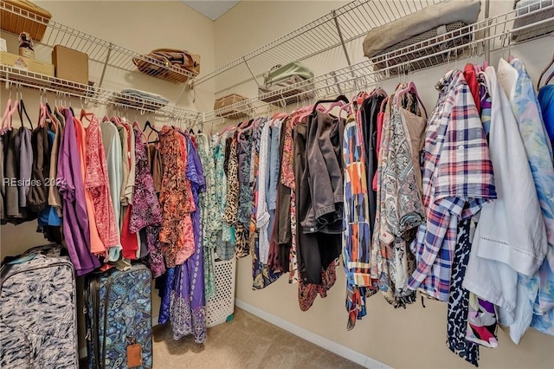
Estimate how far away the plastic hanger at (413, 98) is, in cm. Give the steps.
Edge pixels: (408, 82), (425, 119)
Physical size ≈ 15.5 cm
Size in the image = √((425 − 408)² + (119 − 82)²) = 41 px
Focal length ≈ 250 px
Depth = focal length × physical size ÷ size in the image = 250 × 15.5 ÷ 41 = 94.5 cm
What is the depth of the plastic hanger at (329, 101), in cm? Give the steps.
Edge pixels: (310, 113), (349, 101)
Physical size ≈ 19.2 cm
Size in the image = √((349 − 310)² + (113 − 101)²) = 41 px
Depth = focal length × physical size ÷ size in the image = 250 × 19.2 ÷ 41 = 117.1 cm
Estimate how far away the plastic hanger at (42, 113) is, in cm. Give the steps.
Edge pixels: (44, 104), (41, 127)
Physical size ≈ 11.5 cm
Size in the image = √((44 − 41)² + (127 − 104)²) = 23 px
Depth = focal length × physical size ÷ size in the image = 250 × 11.5 ÷ 23 = 125.0 cm
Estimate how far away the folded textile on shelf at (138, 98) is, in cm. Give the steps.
Edge pixels: (116, 94), (167, 105)
Physical size ≈ 35.7 cm
Size in the image = √((167 − 116)² + (105 − 94)²) = 52 px
Depth = focal length × physical size ÷ size in the image = 250 × 35.7 ÷ 52 = 171.6 cm
